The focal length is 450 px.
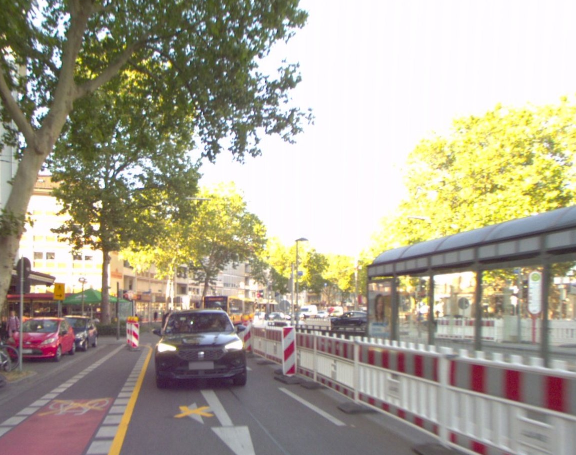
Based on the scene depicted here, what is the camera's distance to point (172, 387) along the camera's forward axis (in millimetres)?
8318

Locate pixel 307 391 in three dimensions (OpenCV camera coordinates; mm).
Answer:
(351, 3167, 8687)

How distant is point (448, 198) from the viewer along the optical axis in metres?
48.5

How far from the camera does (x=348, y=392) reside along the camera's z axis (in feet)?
23.3

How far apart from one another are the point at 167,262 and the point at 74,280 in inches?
410

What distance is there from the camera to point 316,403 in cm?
804

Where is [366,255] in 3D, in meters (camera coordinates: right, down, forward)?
(12.43, 5.41, 84.17)

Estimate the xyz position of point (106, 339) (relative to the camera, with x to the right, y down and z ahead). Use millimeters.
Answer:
(-10661, 6392, 24429)

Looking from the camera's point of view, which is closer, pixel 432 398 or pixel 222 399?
pixel 432 398

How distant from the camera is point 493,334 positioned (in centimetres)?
2103

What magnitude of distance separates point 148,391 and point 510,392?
23.4 ft

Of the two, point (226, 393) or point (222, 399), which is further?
point (226, 393)

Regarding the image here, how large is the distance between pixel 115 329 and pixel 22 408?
68.3ft

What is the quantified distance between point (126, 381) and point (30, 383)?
2349 mm

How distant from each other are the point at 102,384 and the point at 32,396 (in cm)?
175

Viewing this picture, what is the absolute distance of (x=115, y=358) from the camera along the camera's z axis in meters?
15.4

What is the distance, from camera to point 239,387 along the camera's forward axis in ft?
30.5

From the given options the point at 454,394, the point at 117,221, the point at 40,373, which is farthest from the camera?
the point at 117,221

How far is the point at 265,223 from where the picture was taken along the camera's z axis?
6806 centimetres

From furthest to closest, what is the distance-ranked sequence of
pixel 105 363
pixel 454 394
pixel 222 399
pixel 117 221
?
pixel 117 221, pixel 105 363, pixel 222 399, pixel 454 394

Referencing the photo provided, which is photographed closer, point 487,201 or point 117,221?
point 117,221

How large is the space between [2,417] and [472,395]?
22.4 ft

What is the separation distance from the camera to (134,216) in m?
34.2
